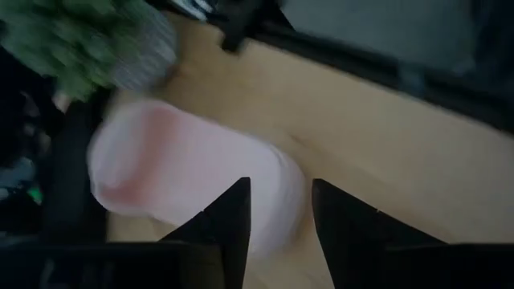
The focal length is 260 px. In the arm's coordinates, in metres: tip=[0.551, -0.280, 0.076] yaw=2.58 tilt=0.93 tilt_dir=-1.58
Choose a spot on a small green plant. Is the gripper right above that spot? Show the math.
Small green plant: at (68, 37)
Where the gripper would land: (338, 212)
Offset right in the image ≈ -0.166 m
Offset up in the image ≈ 0.142 m
Image right, in the arm's axes = (cos(yaw), sin(yaw)) = (cos(2.58), sin(2.58)) = (-0.846, 0.533)
Image up, in the arm's axes = (-sin(yaw), cos(yaw)) = (-0.533, -0.846)
Move = offset right × image right + offset up × image up = -0.166 × (-0.846, 0.533) + 0.142 × (-0.533, -0.846) = (0.065, -0.209) m
New position = tip + move = (0.551, -0.280) + (0.065, -0.209) = (0.616, -0.489) m
Distance to move = √(0.065² + (-0.209)²) = 0.219 m
Lined up (within 0.02 m)? 0.219 ≥ 0.02, so no
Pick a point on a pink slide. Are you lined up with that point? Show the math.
Pink slide: at (170, 159)
Where the gripper would land: (338, 212)
Offset right in the image ≈ -0.122 m
Offset up in the image ≈ 0.050 m
Image right, in the arm's axes = (cos(yaw), sin(yaw)) = (cos(2.58), sin(2.58)) = (-0.846, 0.533)
Image up, in the arm's axes = (-sin(yaw), cos(yaw)) = (-0.533, -0.846)
Move = offset right × image right + offset up × image up = -0.122 × (-0.846, 0.533) + 0.050 × (-0.533, -0.846) = (0.077, -0.107) m
New position = tip + move = (0.551, -0.280) + (0.077, -0.107) = (0.628, -0.387) m
Distance to move = √(0.077² + (-0.107)²) = 0.132 m
Lined up (within 0.02 m)? 0.132 ≥ 0.02, so no
